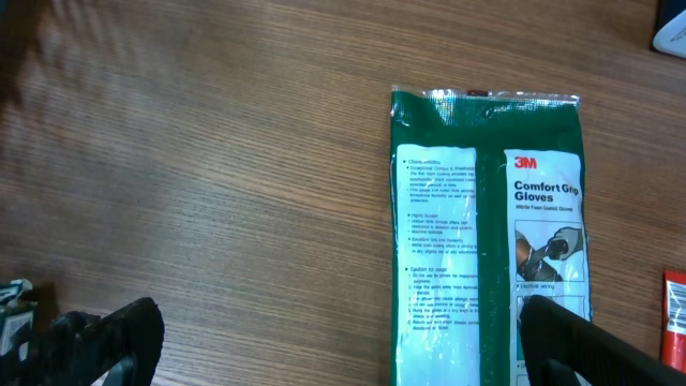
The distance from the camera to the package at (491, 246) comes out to 22.0 centimetres.
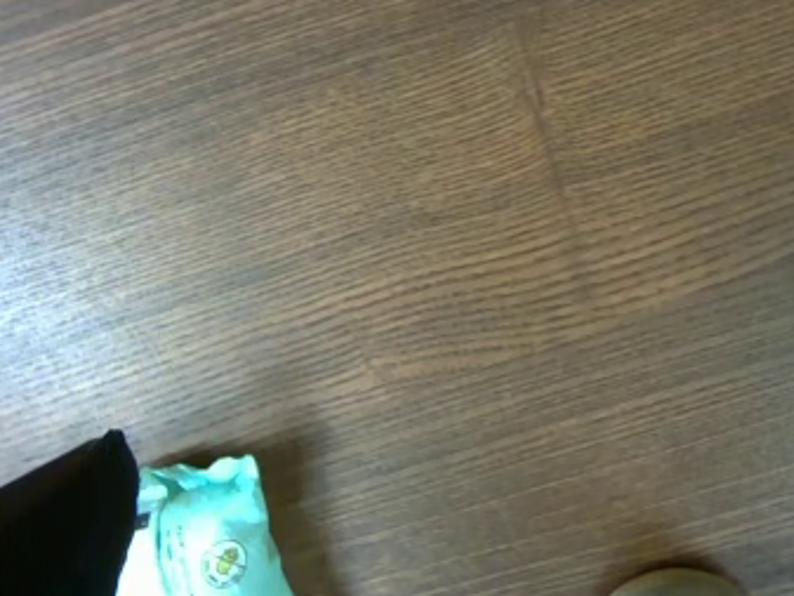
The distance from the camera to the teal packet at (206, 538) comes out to 21.6 centimetres.
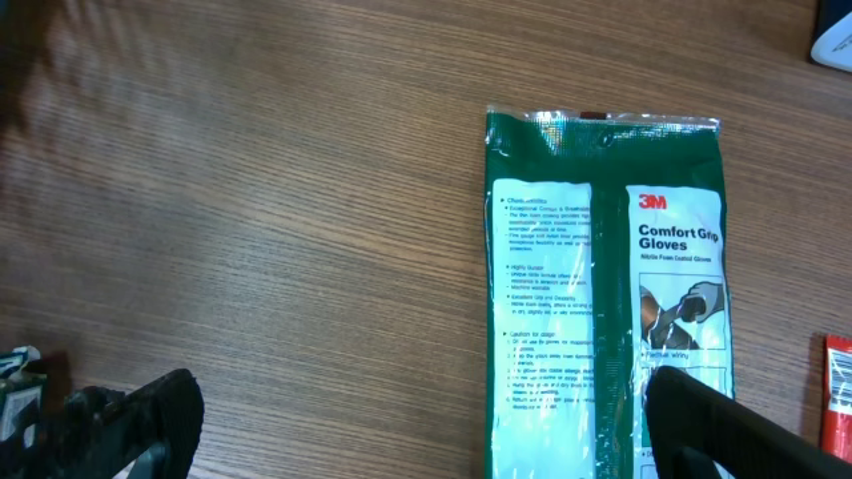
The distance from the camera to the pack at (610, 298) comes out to 22.3 centimetres.
